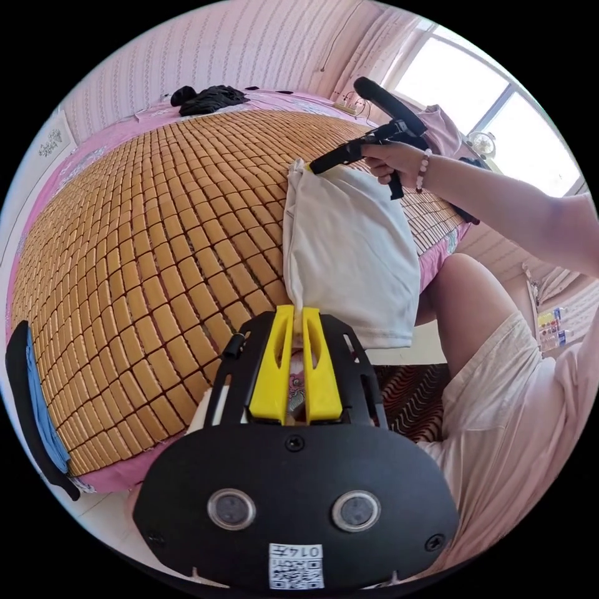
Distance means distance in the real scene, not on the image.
**Based on this photo, what's the distance between pixel (260, 264) and pixel (297, 182)?**
176 mm.

**Where along the depth axis is pixel (171, 267), counting from the camera?**
181 mm.

**Depth estimate for pixel (260, 264), please.**
212 mm.

**If I'm looking through this camera, how far away is pixel (331, 233)?**
231 mm.

**Need depth of pixel (297, 182) from the camera.**
264 mm.

